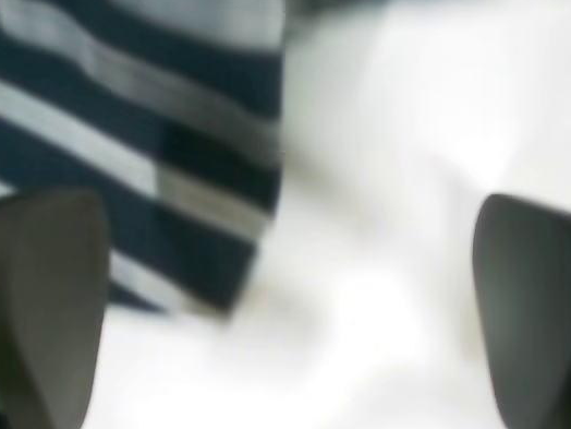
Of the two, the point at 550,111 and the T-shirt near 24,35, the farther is the T-shirt near 24,35.
